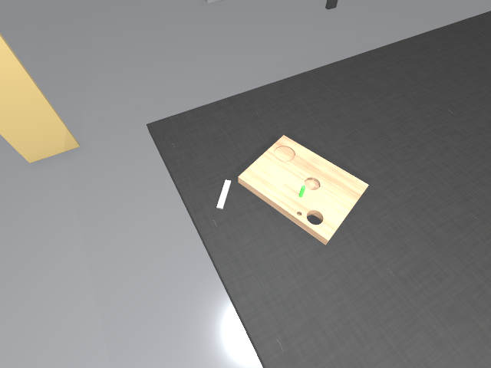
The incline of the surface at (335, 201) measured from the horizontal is 0 degrees.
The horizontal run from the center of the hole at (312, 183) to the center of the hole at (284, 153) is 10 centimeters.
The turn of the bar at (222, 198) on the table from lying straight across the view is 78 degrees.
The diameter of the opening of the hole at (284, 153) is 5 centimeters.
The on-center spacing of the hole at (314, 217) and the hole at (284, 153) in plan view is 17 centimeters.
